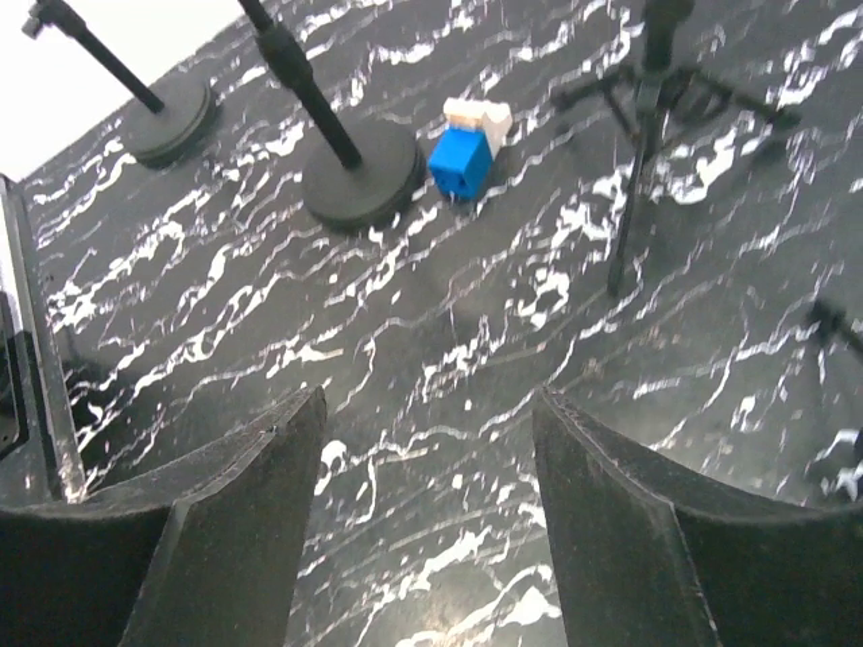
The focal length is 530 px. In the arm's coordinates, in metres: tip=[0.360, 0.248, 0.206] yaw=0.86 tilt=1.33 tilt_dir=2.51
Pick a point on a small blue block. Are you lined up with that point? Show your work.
Small blue block: pixel (460, 162)
Where the gripper would land, going straight down: (526, 498)
Offset right in the image ≈ -0.025 m
Offset up in the image ≈ 0.233 m
Image right, in the arm's axes = (cos(yaw), sin(yaw)) = (cos(0.86), sin(0.86)) = (0.652, 0.758)
Image up, in the arm's axes = (-sin(yaw), cos(yaw)) = (-0.758, 0.652)
Move = offset right * image right + offset up * image up = -0.025 * (0.652, 0.758) + 0.233 * (-0.758, 0.652) = (-0.193, 0.133) m
Goal = tip + move = (0.360, 0.248) + (-0.193, 0.133) = (0.167, 0.381) m
Length of the move = sqrt((-0.193)^2 + 0.133^2) = 0.234 m
Lined up (within 0.02 m)? 0.234 >= 0.02, so no
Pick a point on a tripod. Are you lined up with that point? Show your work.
Tripod: pixel (699, 104)
Where the gripper would land, going straight down: (526, 498)
Offset right in the image ≈ 0.147 m
Offset up in the image ≈ 0.269 m
Image right, in the arm's axes = (cos(yaw), sin(yaw)) = (cos(0.86), sin(0.86)) = (0.652, 0.758)
Image up, in the arm's axes = (-sin(yaw), cos(yaw)) = (-0.758, 0.652)
Move = offset right * image right + offset up * image up = 0.147 * (0.652, 0.758) + 0.269 * (-0.758, 0.652) = (-0.108, 0.287) m
Goal = tip + move = (0.360, 0.248) + (-0.108, 0.287) = (0.252, 0.535) m
Length of the move = sqrt((-0.108)^2 + 0.287^2) = 0.307 m
Lined up (within 0.02 m)? 0.307 >= 0.02, so no
